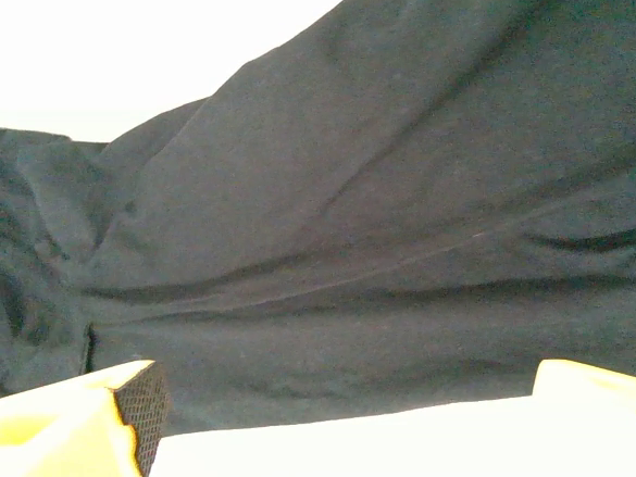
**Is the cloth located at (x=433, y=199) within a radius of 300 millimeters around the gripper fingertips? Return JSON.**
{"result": true}

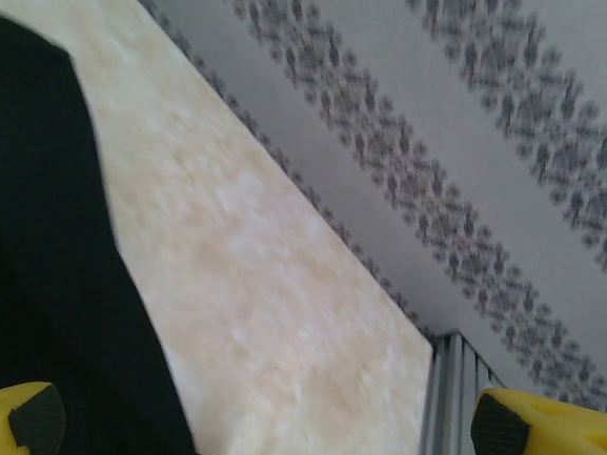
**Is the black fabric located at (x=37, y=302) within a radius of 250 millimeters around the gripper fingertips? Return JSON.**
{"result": true}

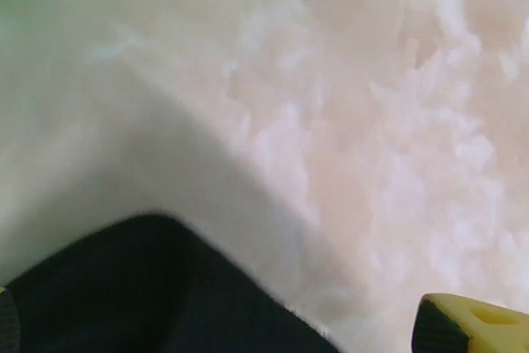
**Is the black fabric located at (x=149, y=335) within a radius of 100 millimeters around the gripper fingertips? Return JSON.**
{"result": true}

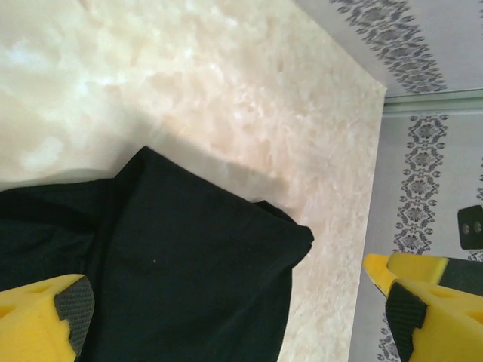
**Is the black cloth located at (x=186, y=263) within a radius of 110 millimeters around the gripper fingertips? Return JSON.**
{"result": false}

